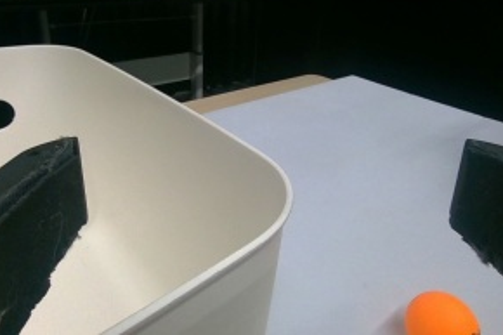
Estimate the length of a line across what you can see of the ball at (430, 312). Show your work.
Physical span ~ 3.7 cm
Edges: (406, 312), (472, 312)
Span in the image = 472 - 406 = 66 px
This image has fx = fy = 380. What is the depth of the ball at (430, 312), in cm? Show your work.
Distance from the camera = focal length * physical span / span in the image = 380 * 3.7 / 66 = 21.3 cm
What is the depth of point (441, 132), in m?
0.541
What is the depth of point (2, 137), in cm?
28.4
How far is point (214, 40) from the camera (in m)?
2.296
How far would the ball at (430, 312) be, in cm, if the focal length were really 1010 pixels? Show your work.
Distance from the camera = focal length * physical span / span in the image = 1010 * 3.7 / 66 = 56.6 cm
